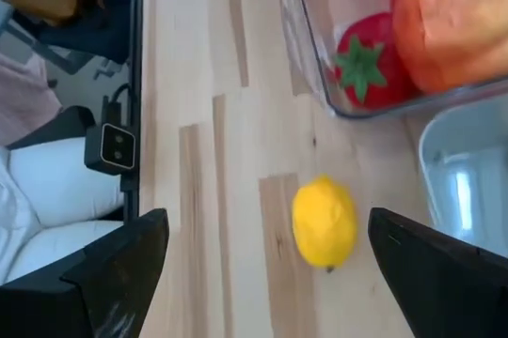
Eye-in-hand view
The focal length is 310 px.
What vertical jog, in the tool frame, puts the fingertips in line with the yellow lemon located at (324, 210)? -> down by 43mm
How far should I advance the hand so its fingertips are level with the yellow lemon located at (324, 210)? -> about 94mm
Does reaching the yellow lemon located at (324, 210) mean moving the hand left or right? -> right
